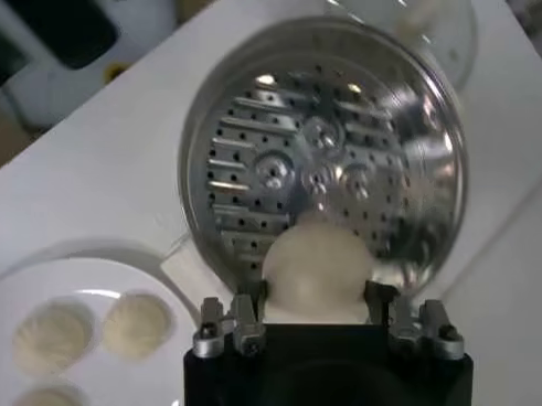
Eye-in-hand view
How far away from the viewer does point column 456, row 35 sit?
23.4 inches
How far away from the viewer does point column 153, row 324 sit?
19.8 inches
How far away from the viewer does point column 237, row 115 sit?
15.5 inches
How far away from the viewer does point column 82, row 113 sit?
19.7 inches
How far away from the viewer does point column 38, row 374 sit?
19.1 inches
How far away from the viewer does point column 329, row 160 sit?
16.1 inches
